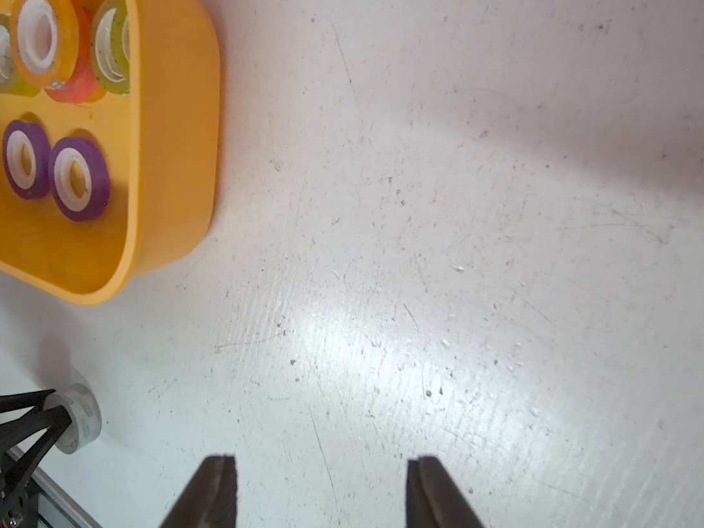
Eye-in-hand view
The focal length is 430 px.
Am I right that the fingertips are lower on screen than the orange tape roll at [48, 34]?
Yep.
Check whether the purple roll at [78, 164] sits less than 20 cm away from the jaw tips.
nope
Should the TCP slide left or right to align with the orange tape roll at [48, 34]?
Left, that's it.
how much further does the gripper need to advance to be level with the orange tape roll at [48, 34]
About 8.5 in, forward only.
